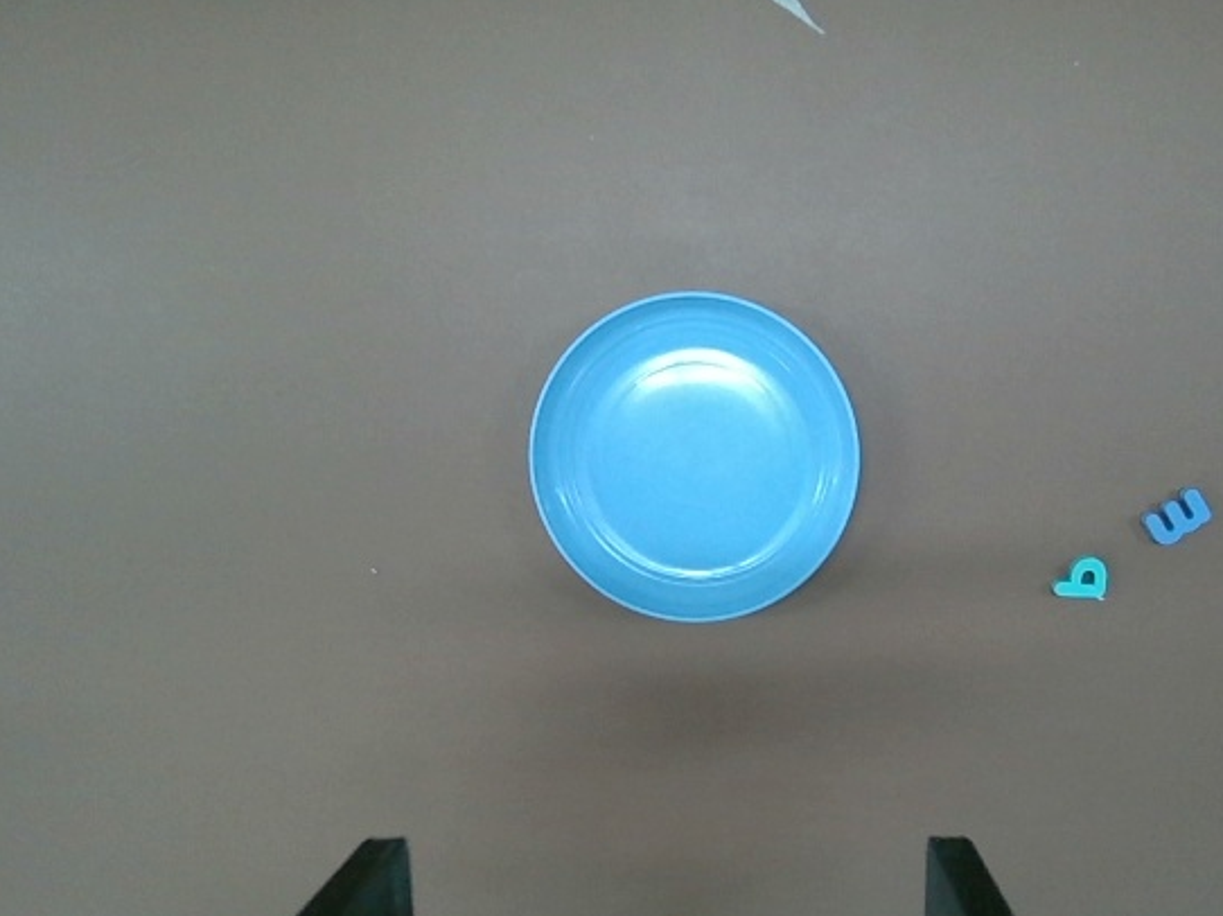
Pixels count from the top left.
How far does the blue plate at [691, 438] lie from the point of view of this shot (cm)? Close to 53.8 centimetres.
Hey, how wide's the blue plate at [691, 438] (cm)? 19.8 centimetres, roughly.
